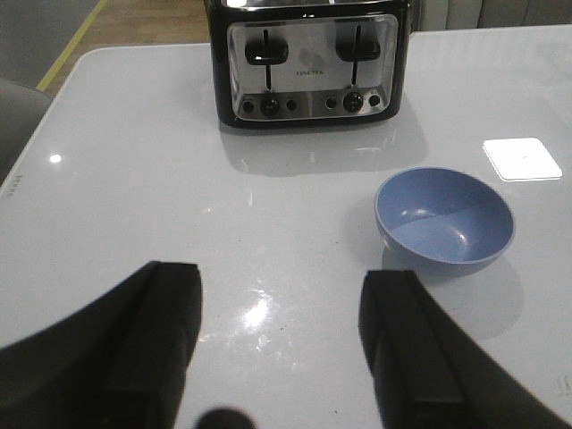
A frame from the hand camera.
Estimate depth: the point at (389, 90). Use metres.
0.605
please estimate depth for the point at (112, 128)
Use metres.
0.667
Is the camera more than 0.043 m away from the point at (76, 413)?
yes
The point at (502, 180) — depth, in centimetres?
55.6
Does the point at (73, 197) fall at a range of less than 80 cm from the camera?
yes
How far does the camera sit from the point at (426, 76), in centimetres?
74.8
